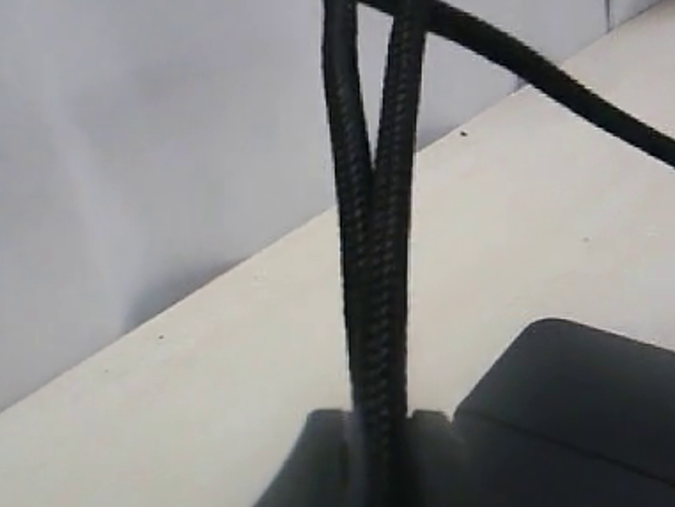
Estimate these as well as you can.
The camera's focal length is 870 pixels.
**Question:** Judging from the image, how far is the spot at x=659, y=436 from the spot at x=217, y=226?
A: 36.4 in
B: 62.7 in
C: 12.3 in
D: 21.1 in
**Answer:** C

**Question:** Judging from the image, how far is the spot at x=523, y=490 from the spot at x=48, y=424?
A: 10.3 in
B: 7.0 in
**Answer:** A

**Question:** Judging from the image, how far is the spot at x=160, y=190 from the spot at x=328, y=261?
A: 2.2 in
B: 4.0 in
**Answer:** B

**Question:** the depth at the spot at x=328, y=261?
A: 11.1 in
B: 6.3 in
C: 3.5 in
D: 19.7 in
**Answer:** D

**Question:** Is it the spot at x=523, y=490 or the spot at x=217, y=226 that's closer to the camera?
A: the spot at x=217, y=226
B: the spot at x=523, y=490
**Answer:** B

**Question:** Say whether the spot at x=107, y=27 is located less than 9.7 in from the camera that shot this.
A: No
B: Yes
**Answer:** A

**Question:** How far away from the viewer does the spot at x=659, y=436 sit?
A: 20.2 in
B: 9.4 in
**Answer:** B

**Question:** Compute the depth of the spot at x=160, y=190 in camera coordinates.
A: 10.9 in
B: 18.2 in
**Answer:** B

